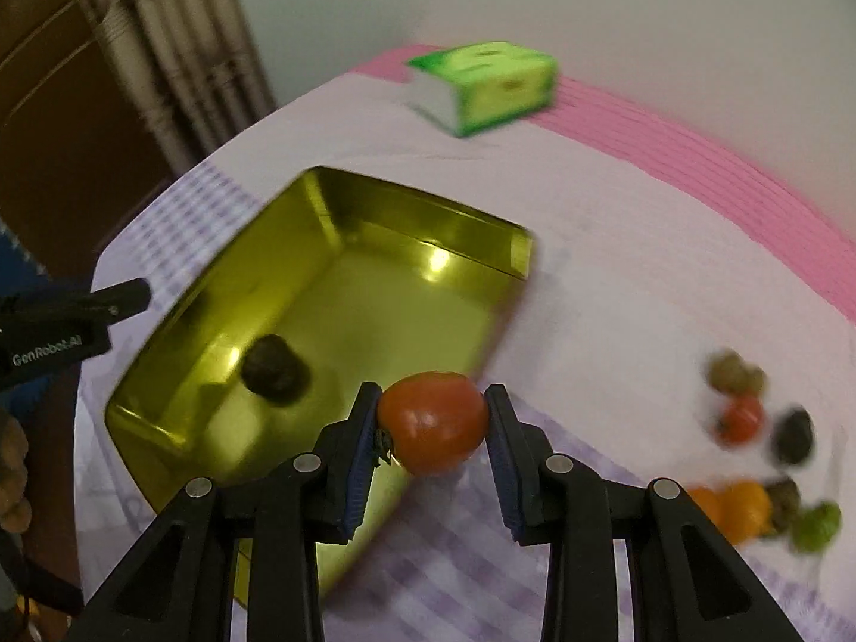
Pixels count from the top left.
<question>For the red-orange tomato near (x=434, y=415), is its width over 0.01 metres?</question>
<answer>yep</answer>
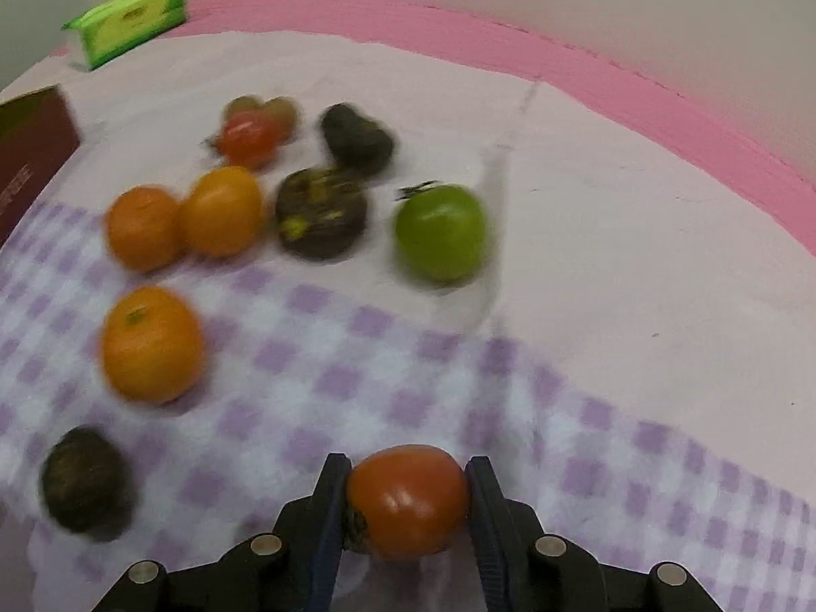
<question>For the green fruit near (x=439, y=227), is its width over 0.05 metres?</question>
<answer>nope</answer>
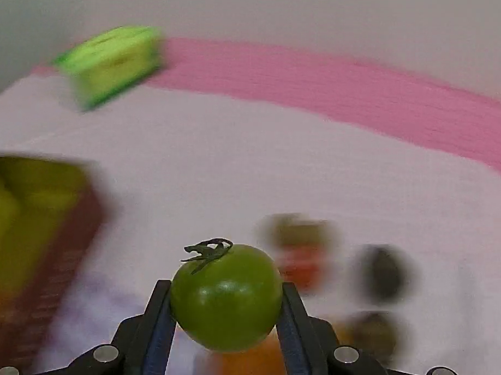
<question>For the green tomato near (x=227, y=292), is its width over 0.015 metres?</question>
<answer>yep</answer>
